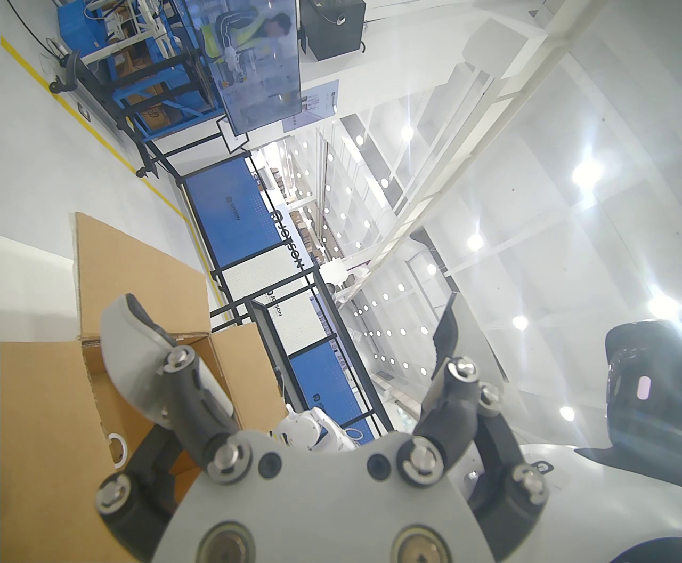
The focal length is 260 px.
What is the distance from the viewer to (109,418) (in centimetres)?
37.0

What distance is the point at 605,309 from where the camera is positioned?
3530 mm

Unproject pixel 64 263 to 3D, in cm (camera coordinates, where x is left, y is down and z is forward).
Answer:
(44.7, -3.9, 40.8)

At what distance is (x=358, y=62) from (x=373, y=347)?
20.921ft

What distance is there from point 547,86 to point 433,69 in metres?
1.750

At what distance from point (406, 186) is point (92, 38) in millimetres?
5036

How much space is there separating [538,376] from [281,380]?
554.3 cm

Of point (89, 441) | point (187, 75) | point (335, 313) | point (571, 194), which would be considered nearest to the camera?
point (89, 441)

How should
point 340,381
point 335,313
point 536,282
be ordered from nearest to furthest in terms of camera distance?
1. point 335,313
2. point 340,381
3. point 536,282

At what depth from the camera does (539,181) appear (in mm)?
3817

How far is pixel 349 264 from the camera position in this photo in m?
6.812

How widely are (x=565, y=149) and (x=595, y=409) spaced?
4188mm

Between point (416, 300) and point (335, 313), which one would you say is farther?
point (416, 300)

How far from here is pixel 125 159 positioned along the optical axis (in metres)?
2.137

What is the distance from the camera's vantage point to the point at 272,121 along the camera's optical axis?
2723mm

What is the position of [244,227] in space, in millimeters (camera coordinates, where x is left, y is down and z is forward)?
(1064, -765, 3314)

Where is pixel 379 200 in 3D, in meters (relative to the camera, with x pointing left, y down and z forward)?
(-1.249, -2.003, 5.965)

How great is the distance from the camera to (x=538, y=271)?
13.729 ft

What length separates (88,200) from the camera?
4.650 ft

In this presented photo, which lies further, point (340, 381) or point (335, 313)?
point (340, 381)

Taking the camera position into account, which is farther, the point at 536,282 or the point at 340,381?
the point at 536,282

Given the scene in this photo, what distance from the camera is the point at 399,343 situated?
286.50 inches

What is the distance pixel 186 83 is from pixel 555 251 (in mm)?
5357
